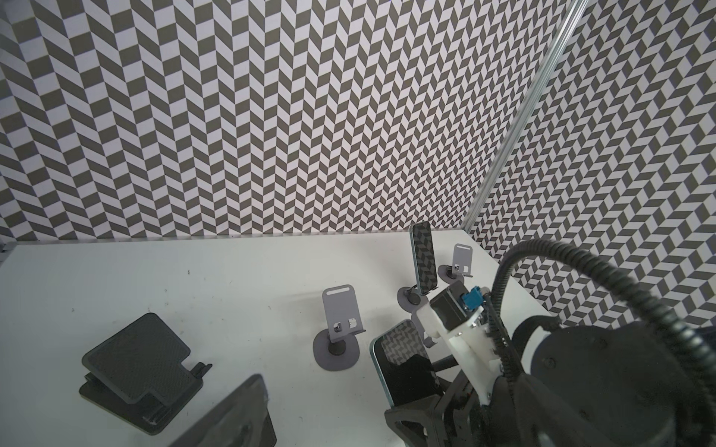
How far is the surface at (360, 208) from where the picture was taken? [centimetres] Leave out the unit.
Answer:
76
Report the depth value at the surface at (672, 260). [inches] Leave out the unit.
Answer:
22
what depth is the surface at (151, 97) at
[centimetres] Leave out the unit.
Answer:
43
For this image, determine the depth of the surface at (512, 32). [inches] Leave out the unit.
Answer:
25
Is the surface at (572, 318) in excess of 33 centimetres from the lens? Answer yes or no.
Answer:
Yes.
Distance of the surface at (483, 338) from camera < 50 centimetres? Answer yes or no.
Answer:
Yes.
